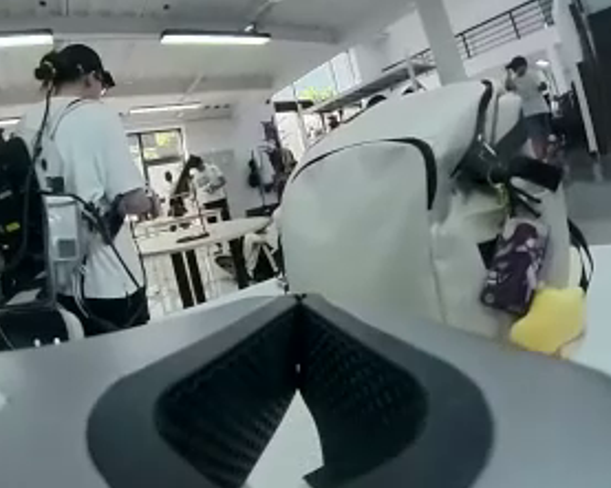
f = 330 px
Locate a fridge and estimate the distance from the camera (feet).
no fridge visible
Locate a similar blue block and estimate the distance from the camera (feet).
similar blue block not found
